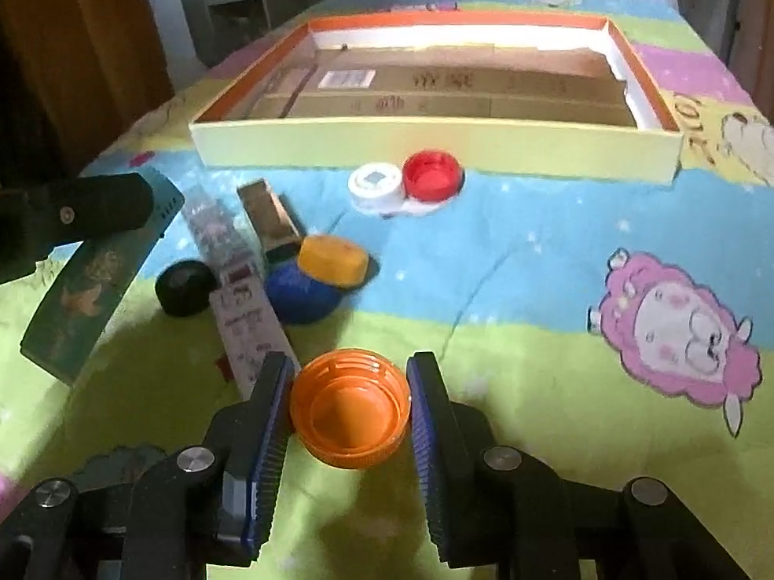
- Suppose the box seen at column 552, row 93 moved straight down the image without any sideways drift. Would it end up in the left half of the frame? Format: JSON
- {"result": "no"}
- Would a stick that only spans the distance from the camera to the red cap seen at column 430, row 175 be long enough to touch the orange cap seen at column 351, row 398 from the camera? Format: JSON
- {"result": "yes"}
